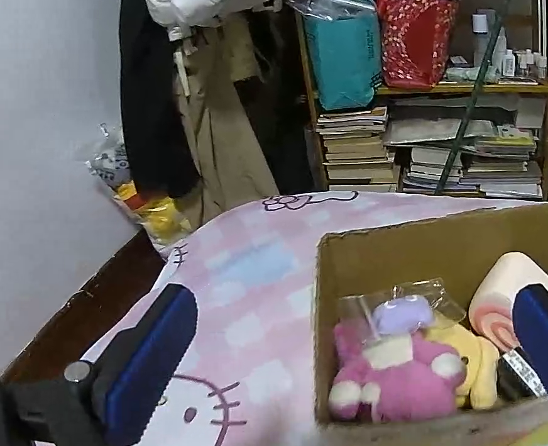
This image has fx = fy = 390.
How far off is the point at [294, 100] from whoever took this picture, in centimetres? Estimated at 114.5 centimetres.
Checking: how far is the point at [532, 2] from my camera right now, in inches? The point at [532, 2] sits about 32.4 inches away.
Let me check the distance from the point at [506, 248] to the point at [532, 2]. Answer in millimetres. ~1053 millimetres
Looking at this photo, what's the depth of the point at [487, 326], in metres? 0.239 metres or so.
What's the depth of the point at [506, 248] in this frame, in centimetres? Depth: 25.3 centimetres.
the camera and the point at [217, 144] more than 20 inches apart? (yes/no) Yes.
